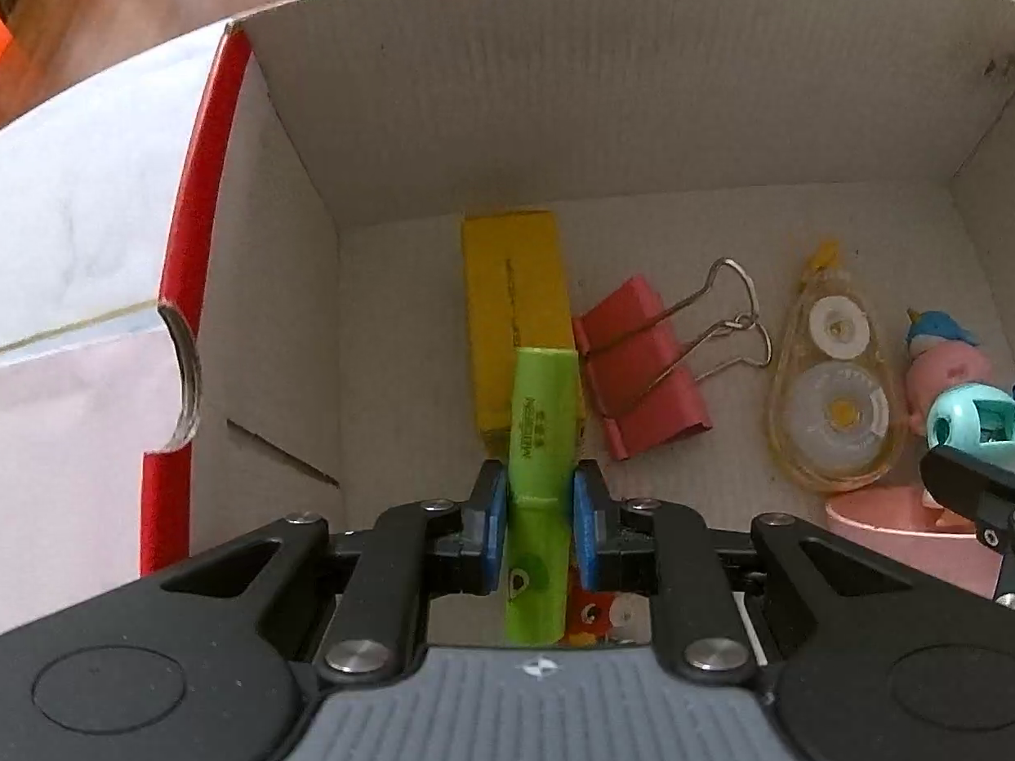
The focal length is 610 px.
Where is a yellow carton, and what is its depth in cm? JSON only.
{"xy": [514, 281], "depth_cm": 18.3}
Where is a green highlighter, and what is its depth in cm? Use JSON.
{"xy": [546, 380], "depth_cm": 13.7}
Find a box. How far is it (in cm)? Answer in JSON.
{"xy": [188, 318], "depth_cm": 10.6}
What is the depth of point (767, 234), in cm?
22.2
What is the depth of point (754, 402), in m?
0.198
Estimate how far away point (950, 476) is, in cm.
12.3
